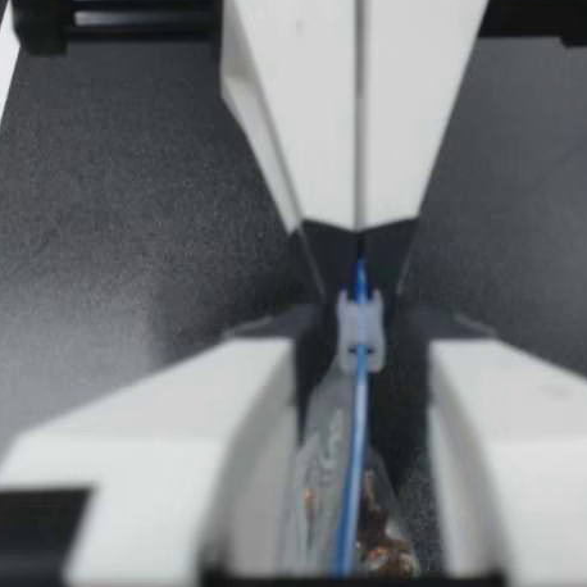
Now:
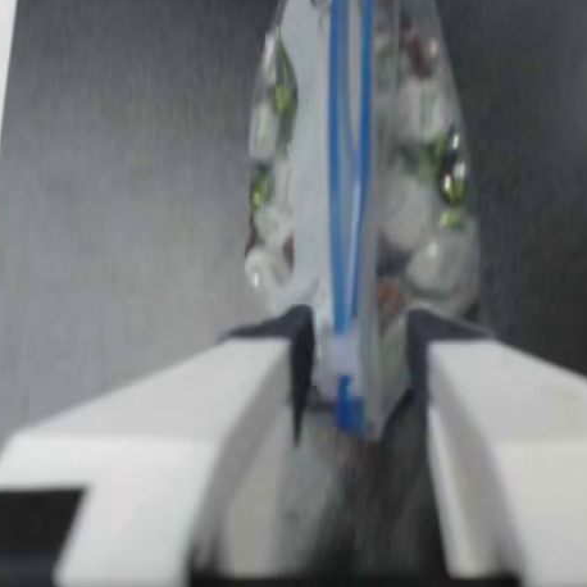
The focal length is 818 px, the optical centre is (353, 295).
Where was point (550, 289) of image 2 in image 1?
out of view
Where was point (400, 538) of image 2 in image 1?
out of view
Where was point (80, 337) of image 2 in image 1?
out of view
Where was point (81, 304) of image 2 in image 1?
out of view
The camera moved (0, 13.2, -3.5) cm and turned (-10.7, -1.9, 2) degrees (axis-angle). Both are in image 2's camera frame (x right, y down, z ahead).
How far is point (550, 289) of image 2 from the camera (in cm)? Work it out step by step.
Same point in image 1: out of view, so can't triangulate
Depth by eye ≈ 29.9 cm
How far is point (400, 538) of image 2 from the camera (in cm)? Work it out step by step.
Same point in image 1: out of view, so can't triangulate
Depth by eye ≈ 27.4 cm
